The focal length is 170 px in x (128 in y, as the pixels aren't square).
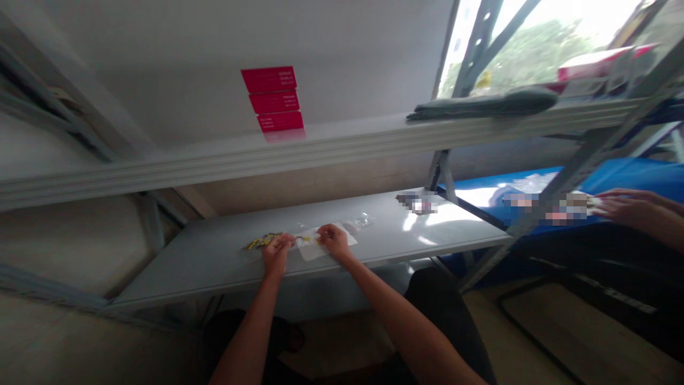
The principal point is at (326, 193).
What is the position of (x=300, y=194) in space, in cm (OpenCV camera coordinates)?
(-14.7, 0.9, 95.3)

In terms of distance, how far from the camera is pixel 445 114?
26.2 centimetres

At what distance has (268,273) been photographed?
0.407 meters

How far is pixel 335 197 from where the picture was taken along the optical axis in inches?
39.29

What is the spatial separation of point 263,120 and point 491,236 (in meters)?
0.768

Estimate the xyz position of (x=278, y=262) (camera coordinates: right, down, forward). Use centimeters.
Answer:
(-12.1, 23.0, 42.8)

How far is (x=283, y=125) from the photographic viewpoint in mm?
426

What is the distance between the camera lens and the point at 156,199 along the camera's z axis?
26.42 inches

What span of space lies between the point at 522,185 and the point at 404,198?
0.495 m

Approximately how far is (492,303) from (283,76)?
1405mm

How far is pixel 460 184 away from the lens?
74.9 cm

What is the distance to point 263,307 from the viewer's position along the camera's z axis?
1.106ft

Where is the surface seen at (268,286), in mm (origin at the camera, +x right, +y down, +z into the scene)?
(-126, 271, 373)

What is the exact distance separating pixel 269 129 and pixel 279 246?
0.427 metres

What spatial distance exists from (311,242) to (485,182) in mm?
832

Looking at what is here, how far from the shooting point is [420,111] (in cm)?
28.5

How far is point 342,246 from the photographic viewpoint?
0.451 m

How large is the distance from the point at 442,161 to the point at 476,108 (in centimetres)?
53.0
